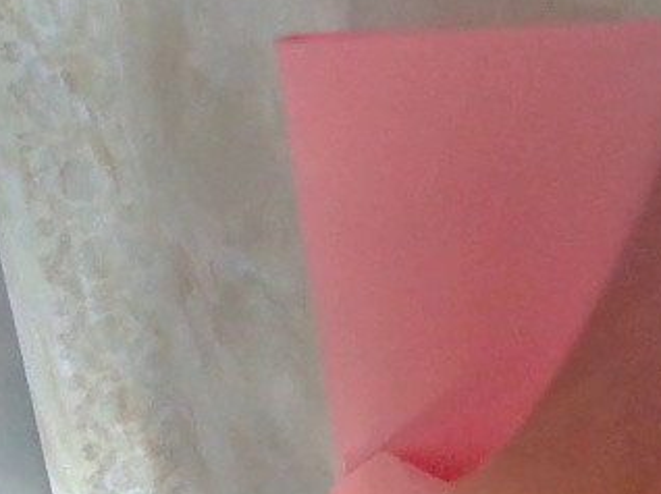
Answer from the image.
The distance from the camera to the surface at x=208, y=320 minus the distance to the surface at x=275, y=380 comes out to 3 cm.
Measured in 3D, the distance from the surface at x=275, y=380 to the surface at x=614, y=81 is 11 cm.
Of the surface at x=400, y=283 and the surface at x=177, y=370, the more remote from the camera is the surface at x=177, y=370.
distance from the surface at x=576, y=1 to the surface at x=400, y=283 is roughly 4 cm
